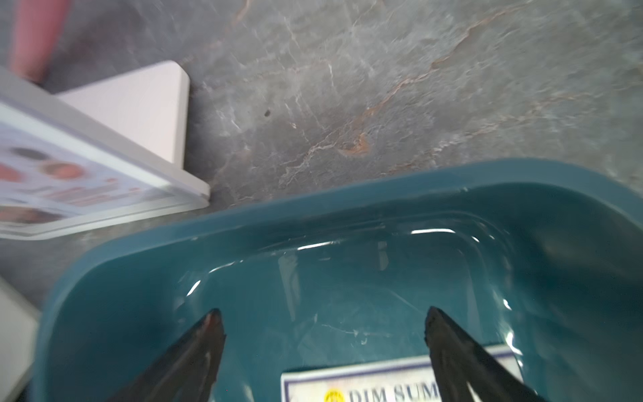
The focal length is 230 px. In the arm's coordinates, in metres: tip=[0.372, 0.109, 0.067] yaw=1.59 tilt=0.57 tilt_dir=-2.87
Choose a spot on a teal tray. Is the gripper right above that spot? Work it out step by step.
Teal tray: at (371, 271)
Going straight down, the gripper lands at: (336, 287)
Gap right in the picture ≈ 0.021 m
Gap up in the picture ≈ 0.010 m
Picture right, in the arm's axes = (cos(yaw), sin(yaw)) = (cos(1.59), sin(1.59)) = (-0.019, 1.000)
Picture up, in the arm's axes = (-sin(yaw), cos(yaw)) = (-1.000, -0.019)
Move = gap right × picture right + gap up × picture up = 0.021 × (-0.019, 1.000) + 0.010 × (-1.000, -0.019) = (-0.010, 0.021) m
New position = tip + move = (0.372, 0.109) + (-0.010, 0.021) = (0.362, 0.130) m
Distance to move = √((-0.010)² + 0.021²) = 0.023 m
Lined up (within 0.02 m)? 0.023 ≥ 0.02, so no
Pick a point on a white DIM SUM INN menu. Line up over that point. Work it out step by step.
White DIM SUM INN menu: at (400, 380)
Going straight down, the gripper lands at: (336, 287)
Gap right in the picture ≈ 0.038 m
Gap up in the picture ≈ -0.049 m
Picture right, in the arm's axes = (cos(yaw), sin(yaw)) = (cos(1.59), sin(1.59)) = (-0.019, 1.000)
Picture up, in the arm's axes = (-sin(yaw), cos(yaw)) = (-1.000, -0.019)
Move = gap right × picture right + gap up × picture up = 0.038 × (-0.019, 1.000) + (-0.049) × (-1.000, -0.019) = (0.048, 0.039) m
New position = tip + move = (0.372, 0.109) + (0.048, 0.039) = (0.420, 0.148) m
Distance to move = √(0.048² + 0.039²) = 0.062 m
Already lined up (within 0.02 m)? 0.062 ≥ 0.02, so no
